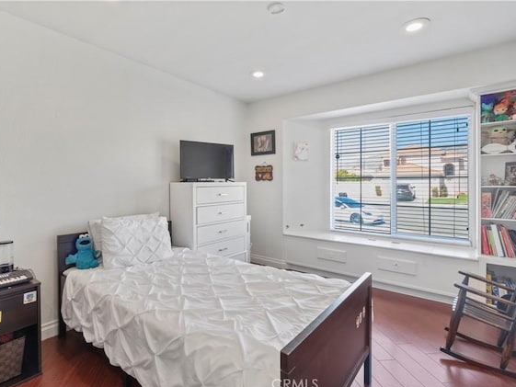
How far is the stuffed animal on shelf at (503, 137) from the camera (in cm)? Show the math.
Edges: (489, 136), (514, 136)
Real span ~ 24.2 cm
Span in the image = 514 - 489 = 25 px
Focal length ~ 280 px
Depth = focal length * real span / span in the image = 280 * 24.2 / 25 = 271.0 cm
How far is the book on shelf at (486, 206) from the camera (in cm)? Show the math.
Edges: (486, 192), (486, 218)
Real span ~ 25.2 cm
Span in the image = 218 - 192 = 26 px
Depth = focal length * real span / span in the image = 280 * 25.2 / 26 = 271.4 cm
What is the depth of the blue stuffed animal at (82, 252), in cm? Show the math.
Edges: (82, 234), (82, 269)
Real span ~ 29.9 cm
Span in the image = 269 - 234 = 35 px
Depth = focal length * real span / span in the image = 280 * 29.9 / 35 = 239.2 cm
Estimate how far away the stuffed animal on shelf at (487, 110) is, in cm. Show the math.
Edges: (487, 95), (487, 122)
Real span ~ 27.0 cm
Span in the image = 122 - 95 = 27 px
Depth = focal length * real span / span in the image = 280 * 27.0 / 27 = 280.0 cm
